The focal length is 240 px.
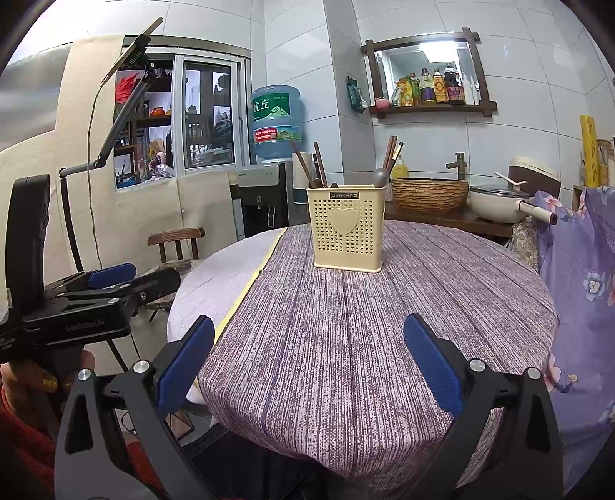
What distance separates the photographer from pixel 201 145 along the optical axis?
1.090 m

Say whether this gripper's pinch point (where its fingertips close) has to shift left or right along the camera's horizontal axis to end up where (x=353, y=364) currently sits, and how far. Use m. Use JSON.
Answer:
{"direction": "right", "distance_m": 0.045}

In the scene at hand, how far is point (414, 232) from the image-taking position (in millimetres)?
656

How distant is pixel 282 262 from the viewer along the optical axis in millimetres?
504

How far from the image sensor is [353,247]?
432 mm

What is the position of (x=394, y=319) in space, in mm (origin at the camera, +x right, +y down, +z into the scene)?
(111, 92, 283)

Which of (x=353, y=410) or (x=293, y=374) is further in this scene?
(x=293, y=374)

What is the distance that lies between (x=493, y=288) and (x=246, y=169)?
1110mm

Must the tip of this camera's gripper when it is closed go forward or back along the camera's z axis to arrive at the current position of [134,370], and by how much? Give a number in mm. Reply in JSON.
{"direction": "back", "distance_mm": 71}

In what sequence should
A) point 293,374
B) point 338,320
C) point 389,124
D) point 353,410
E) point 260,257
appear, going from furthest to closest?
point 389,124 > point 260,257 > point 338,320 > point 293,374 > point 353,410

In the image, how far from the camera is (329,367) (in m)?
0.218

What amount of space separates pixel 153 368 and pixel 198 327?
30 millimetres

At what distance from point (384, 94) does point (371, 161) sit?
46.0 centimetres

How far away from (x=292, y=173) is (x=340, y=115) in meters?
0.393

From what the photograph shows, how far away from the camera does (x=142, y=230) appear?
84.4cm

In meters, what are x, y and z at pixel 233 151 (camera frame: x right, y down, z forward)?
(-0.427, -0.552, 1.218)

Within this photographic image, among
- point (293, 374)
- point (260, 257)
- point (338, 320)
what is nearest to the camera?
point (293, 374)

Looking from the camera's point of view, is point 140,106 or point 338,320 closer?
point 338,320

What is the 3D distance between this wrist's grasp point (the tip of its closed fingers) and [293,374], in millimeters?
122

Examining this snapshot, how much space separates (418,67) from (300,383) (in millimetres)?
1570

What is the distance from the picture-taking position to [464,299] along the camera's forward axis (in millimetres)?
297

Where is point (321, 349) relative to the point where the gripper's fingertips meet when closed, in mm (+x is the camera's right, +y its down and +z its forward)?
(13, 75, 117)

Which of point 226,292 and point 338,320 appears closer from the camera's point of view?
point 338,320

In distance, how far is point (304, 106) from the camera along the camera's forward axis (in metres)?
1.119

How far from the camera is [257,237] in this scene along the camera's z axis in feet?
2.343

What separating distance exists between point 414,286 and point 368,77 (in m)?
1.432

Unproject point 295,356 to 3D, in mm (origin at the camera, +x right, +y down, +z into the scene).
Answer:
(-14, 117, 237)
